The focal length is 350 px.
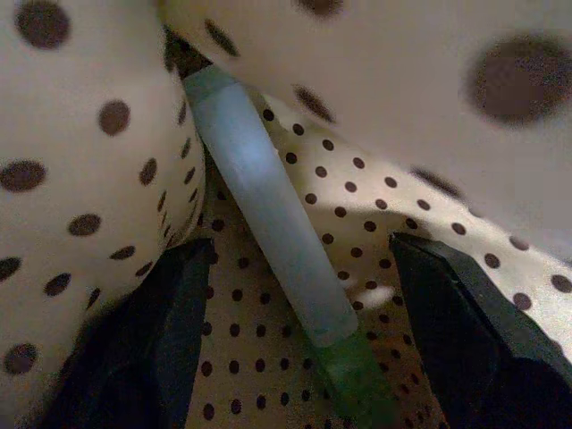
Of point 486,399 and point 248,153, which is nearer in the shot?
point 486,399

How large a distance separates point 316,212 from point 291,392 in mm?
53

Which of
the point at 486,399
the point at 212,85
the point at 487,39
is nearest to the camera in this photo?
the point at 487,39

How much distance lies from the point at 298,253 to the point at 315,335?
0.024m

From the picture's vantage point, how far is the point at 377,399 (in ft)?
0.336

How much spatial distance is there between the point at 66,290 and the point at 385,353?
8.9 centimetres

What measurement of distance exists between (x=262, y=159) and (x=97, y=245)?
0.150ft

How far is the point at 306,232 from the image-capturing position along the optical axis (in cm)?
9.2

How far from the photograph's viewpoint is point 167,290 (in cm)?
7.1

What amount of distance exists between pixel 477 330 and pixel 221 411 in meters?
0.069

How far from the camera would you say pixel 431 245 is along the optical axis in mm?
86

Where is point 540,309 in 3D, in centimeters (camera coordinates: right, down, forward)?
(6.7, 2.5, 9.1)

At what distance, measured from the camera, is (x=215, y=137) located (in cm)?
8.9

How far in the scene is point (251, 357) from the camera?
99 millimetres

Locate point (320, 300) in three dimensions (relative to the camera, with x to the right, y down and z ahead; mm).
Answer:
(10, 23, 93)

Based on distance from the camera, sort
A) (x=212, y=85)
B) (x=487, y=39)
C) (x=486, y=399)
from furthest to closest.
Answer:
1. (x=212, y=85)
2. (x=486, y=399)
3. (x=487, y=39)

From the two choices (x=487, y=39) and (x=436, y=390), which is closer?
(x=487, y=39)

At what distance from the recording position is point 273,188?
0.092 m

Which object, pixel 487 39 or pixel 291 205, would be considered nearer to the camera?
pixel 487 39

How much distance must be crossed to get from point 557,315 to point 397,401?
0.049m

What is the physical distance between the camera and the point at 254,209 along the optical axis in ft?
0.298

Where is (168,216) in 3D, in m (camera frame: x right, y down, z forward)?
(-0.023, 0.001, 0.071)

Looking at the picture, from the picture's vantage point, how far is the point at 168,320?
65mm
